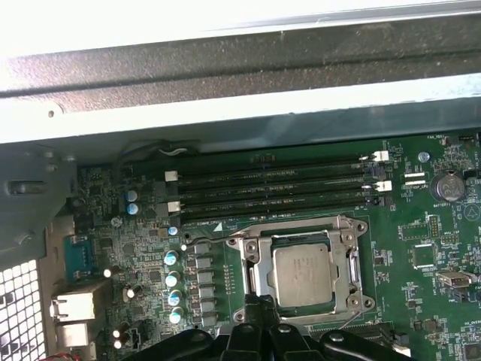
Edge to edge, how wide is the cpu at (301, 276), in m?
0.040 metres
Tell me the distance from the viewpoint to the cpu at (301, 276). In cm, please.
20.7 centimetres
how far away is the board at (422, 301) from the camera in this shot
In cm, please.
21.7 centimetres
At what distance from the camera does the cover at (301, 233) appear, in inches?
8.3 inches
